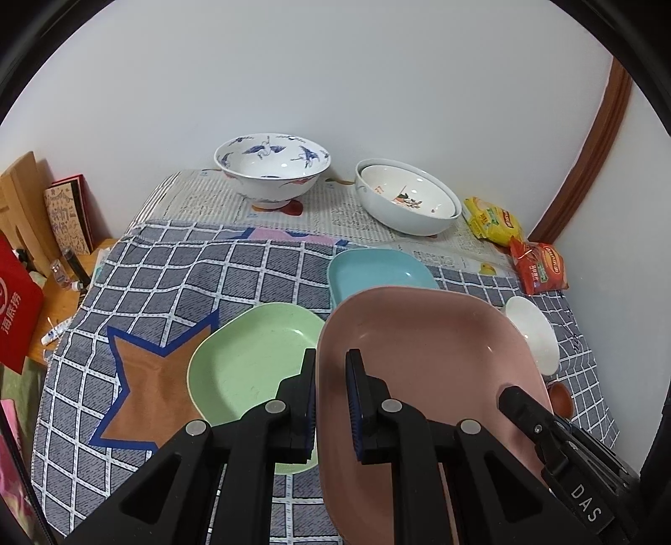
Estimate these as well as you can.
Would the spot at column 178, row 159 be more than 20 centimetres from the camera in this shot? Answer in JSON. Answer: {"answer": true}
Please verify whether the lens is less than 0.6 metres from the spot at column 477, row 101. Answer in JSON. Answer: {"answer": true}
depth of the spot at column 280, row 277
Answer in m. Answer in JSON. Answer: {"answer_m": 0.290}
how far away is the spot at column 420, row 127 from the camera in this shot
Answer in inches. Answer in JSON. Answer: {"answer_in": 16.1}
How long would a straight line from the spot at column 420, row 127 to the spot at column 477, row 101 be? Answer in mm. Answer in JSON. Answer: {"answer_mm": 148}
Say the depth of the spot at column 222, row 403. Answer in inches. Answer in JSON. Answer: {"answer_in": 7.8}
